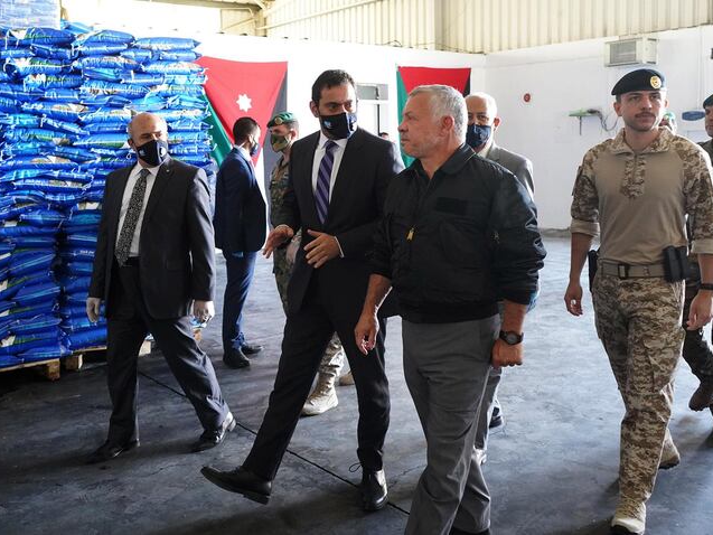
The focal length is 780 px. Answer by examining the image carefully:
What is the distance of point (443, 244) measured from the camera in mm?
2521

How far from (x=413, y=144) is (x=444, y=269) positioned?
424 millimetres

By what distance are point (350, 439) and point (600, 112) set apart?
32.6 feet

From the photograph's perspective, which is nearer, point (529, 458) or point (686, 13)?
point (529, 458)

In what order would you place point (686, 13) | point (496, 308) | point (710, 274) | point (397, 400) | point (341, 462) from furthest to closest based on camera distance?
point (686, 13)
point (397, 400)
point (341, 462)
point (710, 274)
point (496, 308)

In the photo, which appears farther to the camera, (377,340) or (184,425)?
(184,425)

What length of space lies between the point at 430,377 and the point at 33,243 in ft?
11.5

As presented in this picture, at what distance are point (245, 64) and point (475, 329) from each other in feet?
30.8

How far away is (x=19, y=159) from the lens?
5043 millimetres

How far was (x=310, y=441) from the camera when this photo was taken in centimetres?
412

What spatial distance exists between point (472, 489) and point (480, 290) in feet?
2.67

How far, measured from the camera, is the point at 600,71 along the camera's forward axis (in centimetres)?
1262

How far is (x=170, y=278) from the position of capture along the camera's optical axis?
3822mm

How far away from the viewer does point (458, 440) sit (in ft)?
8.37

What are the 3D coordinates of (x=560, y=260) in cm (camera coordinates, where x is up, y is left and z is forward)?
(10, -271, 1053)

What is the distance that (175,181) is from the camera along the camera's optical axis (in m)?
3.89

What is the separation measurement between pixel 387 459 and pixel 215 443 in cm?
91

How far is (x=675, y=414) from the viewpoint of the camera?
444cm

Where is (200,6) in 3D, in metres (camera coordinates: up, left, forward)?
(5.92, 3.52, 17.62)

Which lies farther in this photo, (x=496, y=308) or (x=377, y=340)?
(x=377, y=340)

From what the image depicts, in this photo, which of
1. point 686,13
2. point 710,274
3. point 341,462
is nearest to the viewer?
point 710,274

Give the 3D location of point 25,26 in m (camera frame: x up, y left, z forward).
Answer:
(1.61, 2.22, 5.16)

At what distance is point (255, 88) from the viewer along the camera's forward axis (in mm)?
11331
